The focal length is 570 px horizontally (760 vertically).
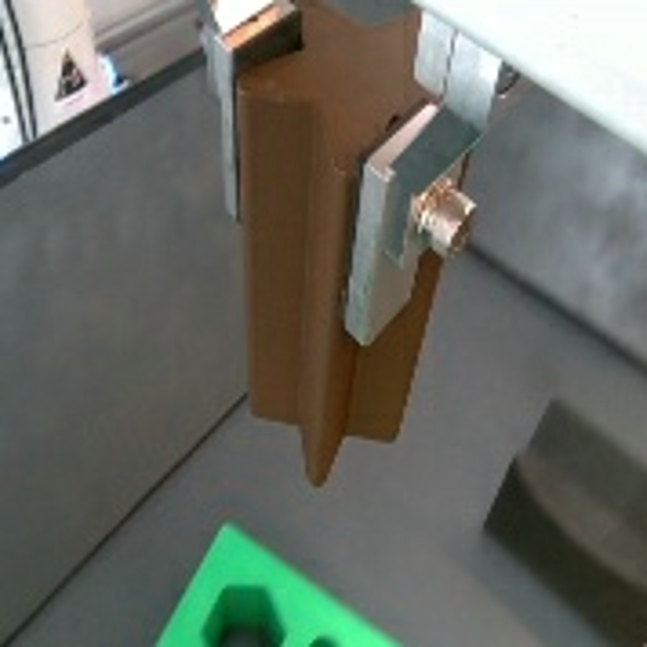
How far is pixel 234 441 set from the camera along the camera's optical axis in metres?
0.490

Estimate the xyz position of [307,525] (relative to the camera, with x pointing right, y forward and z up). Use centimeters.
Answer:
(-1.3, 45.3, -12.2)

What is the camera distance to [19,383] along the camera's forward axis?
39.3 centimetres

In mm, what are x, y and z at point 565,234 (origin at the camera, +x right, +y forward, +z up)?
(248, 610, 68)

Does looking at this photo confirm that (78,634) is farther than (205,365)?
No

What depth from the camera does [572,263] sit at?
0.604m

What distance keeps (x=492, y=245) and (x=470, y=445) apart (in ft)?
0.654

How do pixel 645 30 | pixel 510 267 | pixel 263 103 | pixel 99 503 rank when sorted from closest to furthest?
1. pixel 645 30
2. pixel 263 103
3. pixel 99 503
4. pixel 510 267

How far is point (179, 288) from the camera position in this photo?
1.560 feet

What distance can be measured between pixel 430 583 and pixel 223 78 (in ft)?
1.229

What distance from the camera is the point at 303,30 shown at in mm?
141

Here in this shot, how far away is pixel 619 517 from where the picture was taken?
0.474 m

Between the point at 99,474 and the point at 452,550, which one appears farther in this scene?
the point at 452,550

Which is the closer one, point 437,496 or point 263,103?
point 263,103

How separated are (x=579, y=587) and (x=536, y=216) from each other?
1.006ft

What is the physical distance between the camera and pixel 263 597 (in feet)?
1.239

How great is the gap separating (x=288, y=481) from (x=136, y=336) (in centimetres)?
15.4

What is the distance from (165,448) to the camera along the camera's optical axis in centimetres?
45.9

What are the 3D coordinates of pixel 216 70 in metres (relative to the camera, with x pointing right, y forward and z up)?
(-0.025, 0.134, 0.044)

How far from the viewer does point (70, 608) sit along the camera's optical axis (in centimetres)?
39.7

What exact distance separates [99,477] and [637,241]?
52.6cm

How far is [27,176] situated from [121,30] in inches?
23.34

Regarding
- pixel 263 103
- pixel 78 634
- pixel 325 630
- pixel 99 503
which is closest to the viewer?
pixel 263 103
